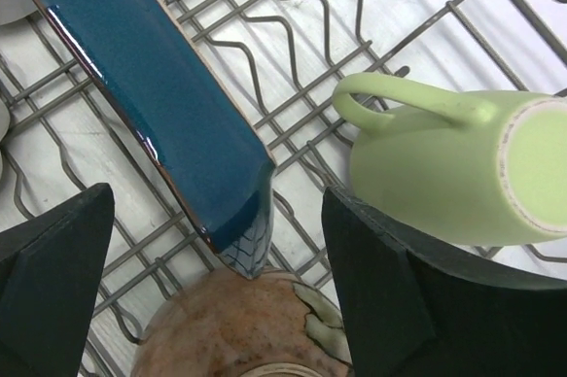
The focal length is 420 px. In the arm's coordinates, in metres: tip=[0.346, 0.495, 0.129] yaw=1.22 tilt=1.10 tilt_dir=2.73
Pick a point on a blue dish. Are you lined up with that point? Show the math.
Blue dish: pixel (100, 8)
Where the gripper would land if lowered vertically: (216, 194)
Gap right in the picture: about -0.038 m
Gap up in the picture: about 0.051 m
Picture right, in the arm's axes = (cos(yaw), sin(yaw)) = (cos(1.22), sin(1.22)) = (0.344, 0.939)
Picture up, in the arm's axes = (-sin(yaw), cos(yaw)) = (-0.939, 0.344)
Move = gap right * picture right + gap up * picture up = -0.038 * (0.344, 0.939) + 0.051 * (-0.939, 0.344) = (-0.061, -0.018) m
Goal = tip + move = (0.346, 0.495) + (-0.061, -0.018) = (0.285, 0.477) m
Length of the move = sqrt((-0.061)^2 + (-0.018)^2) = 0.064 m
Lined up (within 0.02 m)? 0.064 >= 0.02, so no
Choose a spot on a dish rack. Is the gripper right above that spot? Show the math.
Dish rack: pixel (244, 2)
Where the gripper would land if lowered vertically: (216, 194)
Gap right in the picture: about 0.028 m
Gap up in the picture: about 0.142 m
Picture right, in the arm's axes = (cos(yaw), sin(yaw)) = (cos(1.22), sin(1.22)) = (0.344, 0.939)
Picture up, in the arm's axes = (-sin(yaw), cos(yaw)) = (-0.939, 0.344)
Move = gap right * picture right + gap up * picture up = 0.028 * (0.344, 0.939) + 0.142 * (-0.939, 0.344) = (-0.124, 0.075) m
Goal = tip + move = (0.346, 0.495) + (-0.124, 0.075) = (0.222, 0.570) m
Length of the move = sqrt((-0.124)^2 + 0.075^2) = 0.145 m
Lined up (within 0.02 m)? 0.145 >= 0.02, so no
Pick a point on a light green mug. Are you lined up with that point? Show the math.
Light green mug: pixel (484, 165)
Where the gripper would land if lowered vertically: (216, 194)
Gap right in the picture: about 0.106 m
Gap up in the picture: about 0.012 m
Picture right, in the arm's axes = (cos(yaw), sin(yaw)) = (cos(1.22), sin(1.22)) = (0.344, 0.939)
Picture up, in the arm's axes = (-sin(yaw), cos(yaw)) = (-0.939, 0.344)
Move = gap right * picture right + gap up * picture up = 0.106 * (0.344, 0.939) + 0.012 * (-0.939, 0.344) = (0.025, 0.104) m
Goal = tip + move = (0.346, 0.495) + (0.025, 0.104) = (0.371, 0.599) m
Length of the move = sqrt(0.025^2 + 0.104^2) = 0.107 m
Lined up (within 0.02 m)? 0.107 >= 0.02, so no
